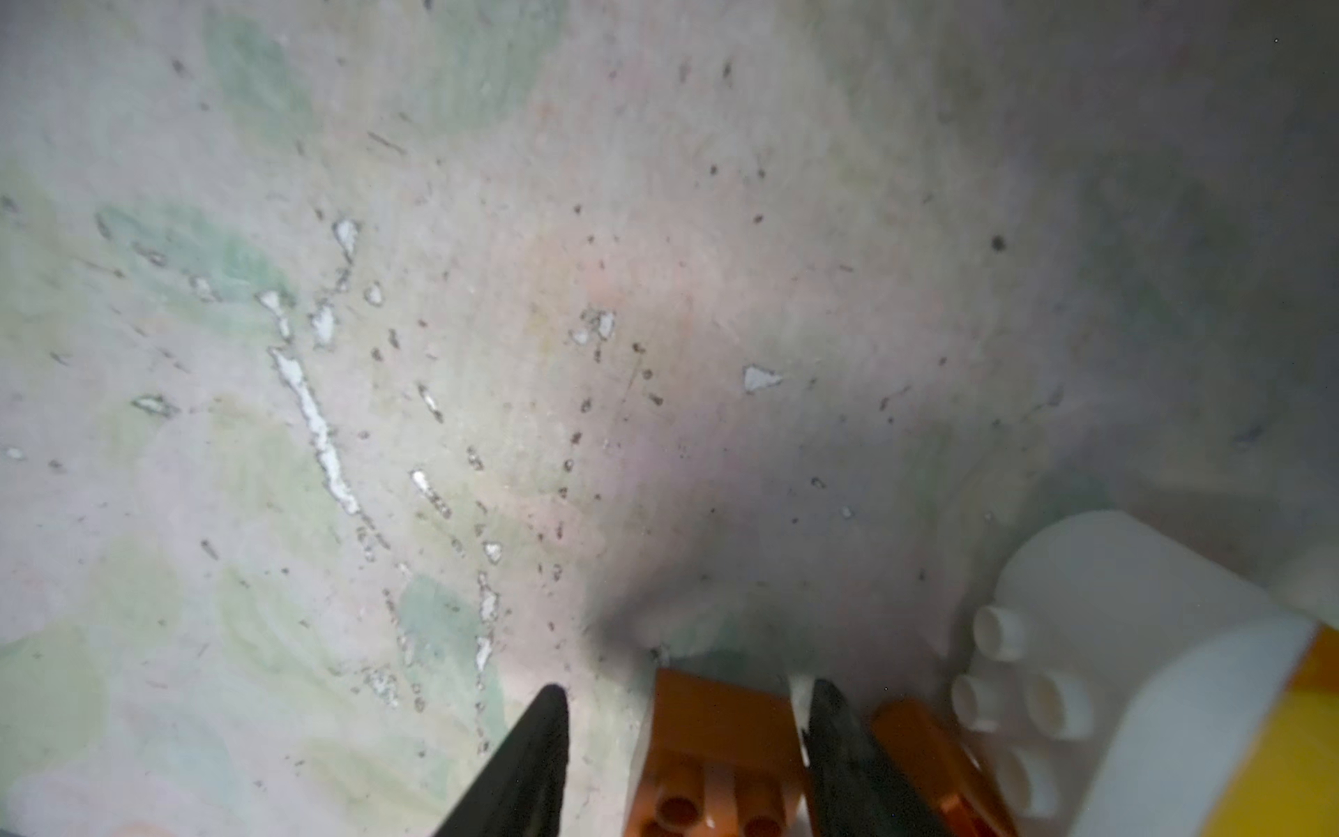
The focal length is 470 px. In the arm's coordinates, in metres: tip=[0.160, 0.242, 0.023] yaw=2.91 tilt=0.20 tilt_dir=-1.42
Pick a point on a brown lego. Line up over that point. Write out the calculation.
Brown lego: at (717, 740)
Where the gripper would land: (675, 708)
Gap right in the picture ≈ 0.008 m
Gap up in the picture ≈ -0.003 m
Picture right, in the arm's axes = (cos(yaw), sin(yaw)) = (cos(2.91), sin(2.91)) = (-0.973, 0.230)
Picture up, in the arm's axes = (-sin(yaw), cos(yaw)) = (-0.230, -0.973)
Move = gap right × picture right + gap up × picture up = 0.008 × (-0.973, 0.230) + (-0.003) × (-0.230, -0.973) = (-0.007, 0.005) m
Goal = tip + move = (0.160, 0.242) + (-0.007, 0.005) = (0.153, 0.247) m
Length of the move = √((-0.007)² + 0.005²) = 0.009 m
Lined up to begin with (within 0.02 m)? 0.009 < 0.02, so yes
